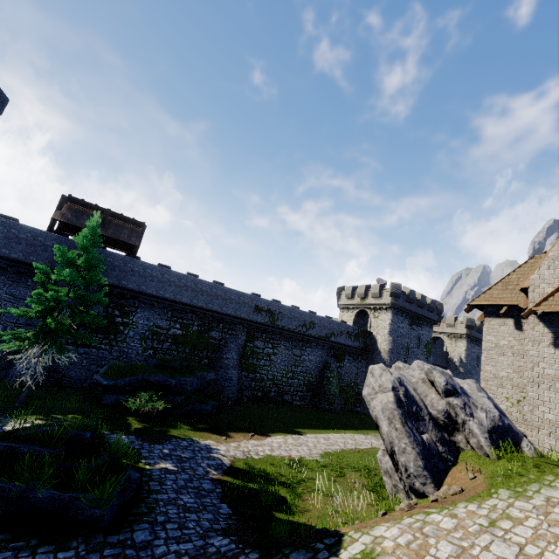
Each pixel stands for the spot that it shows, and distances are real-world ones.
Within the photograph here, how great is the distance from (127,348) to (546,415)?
84.2 feet

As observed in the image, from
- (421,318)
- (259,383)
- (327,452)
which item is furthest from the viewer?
(421,318)

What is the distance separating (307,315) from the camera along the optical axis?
32656 millimetres

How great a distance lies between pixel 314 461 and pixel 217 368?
45.3ft

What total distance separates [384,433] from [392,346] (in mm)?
26824

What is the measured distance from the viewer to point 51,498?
725 centimetres

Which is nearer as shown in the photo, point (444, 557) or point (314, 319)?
point (444, 557)

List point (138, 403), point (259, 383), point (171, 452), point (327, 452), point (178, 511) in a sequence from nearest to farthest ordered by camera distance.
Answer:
point (178, 511)
point (171, 452)
point (138, 403)
point (327, 452)
point (259, 383)

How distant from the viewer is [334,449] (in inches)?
716

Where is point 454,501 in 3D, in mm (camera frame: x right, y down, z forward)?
(4636, 5884, 7398)

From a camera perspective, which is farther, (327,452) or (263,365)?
(263,365)

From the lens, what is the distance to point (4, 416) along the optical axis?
42.3 feet

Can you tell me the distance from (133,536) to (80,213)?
77.3 ft

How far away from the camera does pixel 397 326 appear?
3716 cm

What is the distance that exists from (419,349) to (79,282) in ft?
132

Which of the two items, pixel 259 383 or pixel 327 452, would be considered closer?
pixel 327 452

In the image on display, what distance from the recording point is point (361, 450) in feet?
62.5

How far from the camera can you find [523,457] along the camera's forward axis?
8.90 metres

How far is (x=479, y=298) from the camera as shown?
15.0 meters

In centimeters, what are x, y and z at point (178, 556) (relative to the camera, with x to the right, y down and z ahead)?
(-236, 649, 654)

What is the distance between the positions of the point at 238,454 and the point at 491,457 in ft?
35.9

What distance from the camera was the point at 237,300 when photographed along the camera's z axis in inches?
1107

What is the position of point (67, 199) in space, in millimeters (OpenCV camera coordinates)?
(-17335, -6541, 22875)
